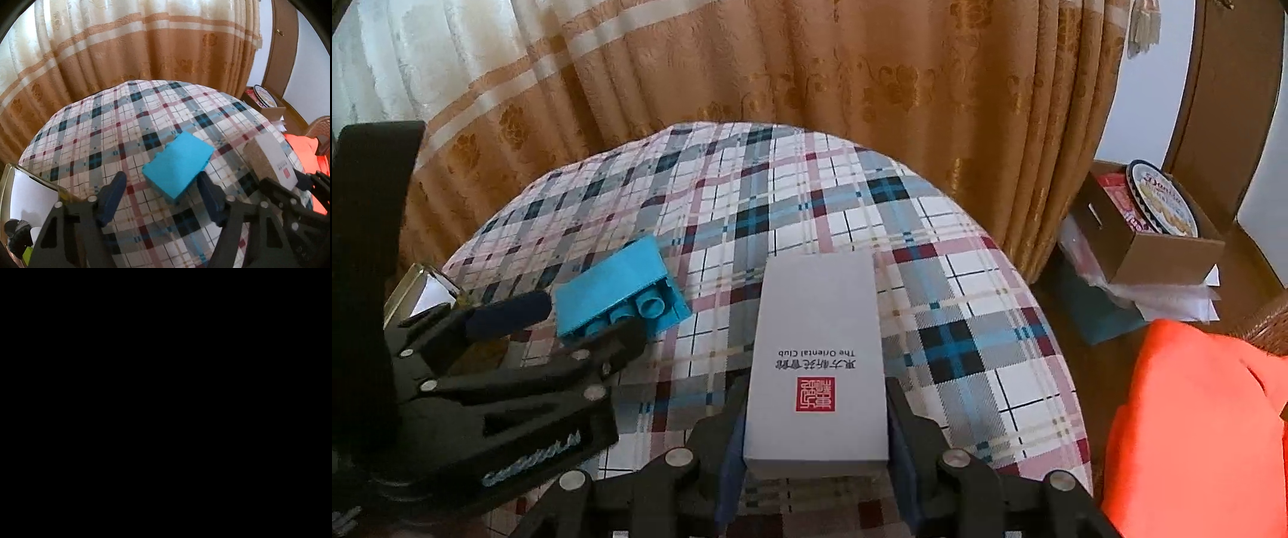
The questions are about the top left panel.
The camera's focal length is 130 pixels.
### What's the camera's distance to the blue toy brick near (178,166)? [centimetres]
10.6 centimetres.

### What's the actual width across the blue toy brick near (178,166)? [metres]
0.038 metres.

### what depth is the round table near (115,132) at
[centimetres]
17.8 centimetres.

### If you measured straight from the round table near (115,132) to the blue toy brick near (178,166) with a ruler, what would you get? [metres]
0.115 metres.

